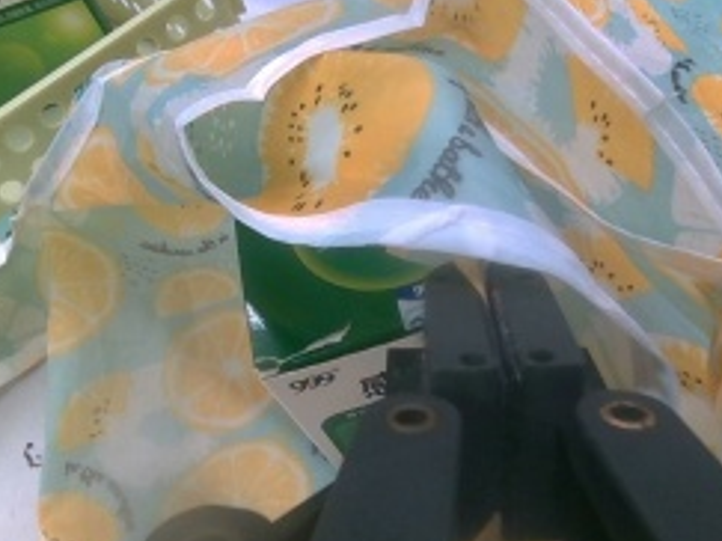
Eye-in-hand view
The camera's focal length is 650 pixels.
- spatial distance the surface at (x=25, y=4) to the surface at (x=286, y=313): 11.1 inches
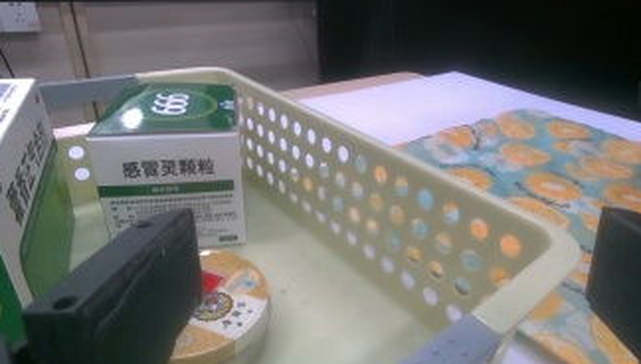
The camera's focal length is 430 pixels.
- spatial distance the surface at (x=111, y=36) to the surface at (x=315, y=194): 53.2 inches
